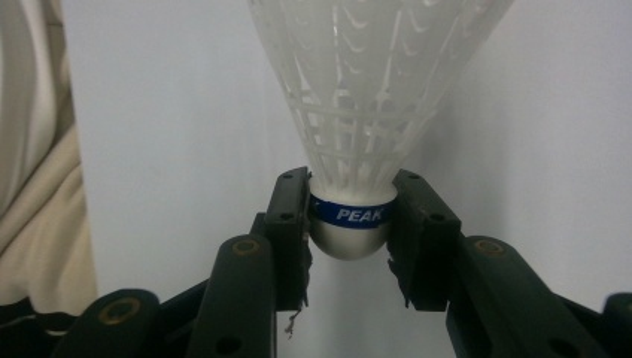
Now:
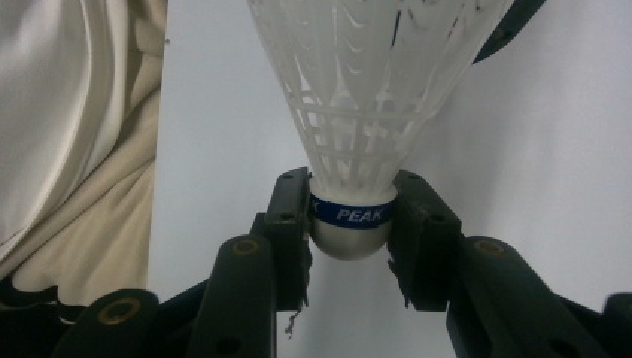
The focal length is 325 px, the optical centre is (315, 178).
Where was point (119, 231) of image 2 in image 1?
[80, 225]
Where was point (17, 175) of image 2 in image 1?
out of view
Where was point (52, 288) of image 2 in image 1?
[26, 297]
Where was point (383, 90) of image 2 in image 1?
moved
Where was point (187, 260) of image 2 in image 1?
[131, 234]
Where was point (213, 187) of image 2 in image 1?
[144, 146]
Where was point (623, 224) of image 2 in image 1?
out of view
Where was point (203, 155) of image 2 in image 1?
[126, 112]
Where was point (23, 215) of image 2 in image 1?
out of view
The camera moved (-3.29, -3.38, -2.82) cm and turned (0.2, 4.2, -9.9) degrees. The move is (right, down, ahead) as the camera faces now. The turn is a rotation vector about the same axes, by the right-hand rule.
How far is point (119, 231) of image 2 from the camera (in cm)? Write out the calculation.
Same point in image 1: (80, 225)
Lens distortion: small
With the camera's turn undone = (80, 225) rotated by (-0.2, -4.2, 9.9) degrees = (37, 183)
Parallax in x = 37 - 119 = -82 px
Pixels from centre = 37 - 315 = -278 px
Depth = (focal length * move right - pixels from centre * move ahead) / parallax = (325 * (-3.29) - (-278) * (-2.82)) / (-82) = (-1069.25 - 783.96) / (-82) = -1853.21 / (-82) = 22.6 cm
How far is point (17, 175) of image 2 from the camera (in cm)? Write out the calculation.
Same point in image 1: out of view, so can't triangulate
Depth by eye ≈ 19.0 cm
